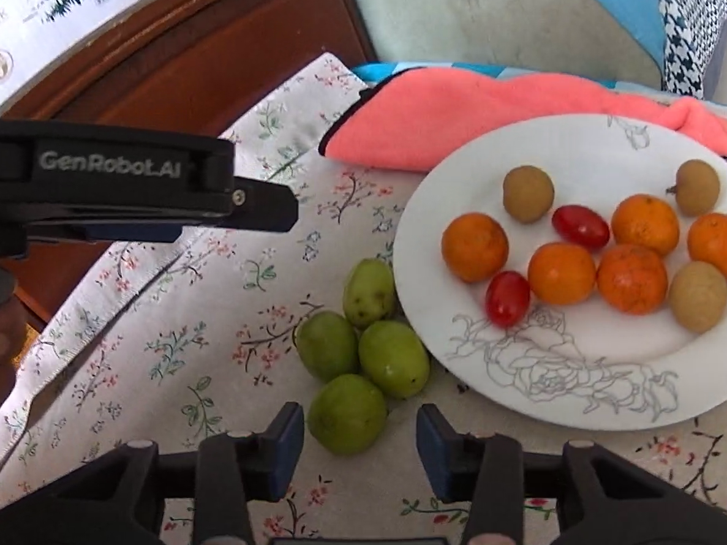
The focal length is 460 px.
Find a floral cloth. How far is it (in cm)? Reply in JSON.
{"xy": [171, 346], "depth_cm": 27.1}
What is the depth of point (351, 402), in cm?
17.4
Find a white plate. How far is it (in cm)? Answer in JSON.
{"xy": [589, 365], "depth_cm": 16.3}
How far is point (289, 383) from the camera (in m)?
0.223
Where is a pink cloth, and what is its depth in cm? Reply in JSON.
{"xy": [405, 125], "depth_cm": 29.3}
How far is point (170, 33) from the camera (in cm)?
30.5
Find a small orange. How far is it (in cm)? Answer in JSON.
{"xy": [473, 241], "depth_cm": 19.6}
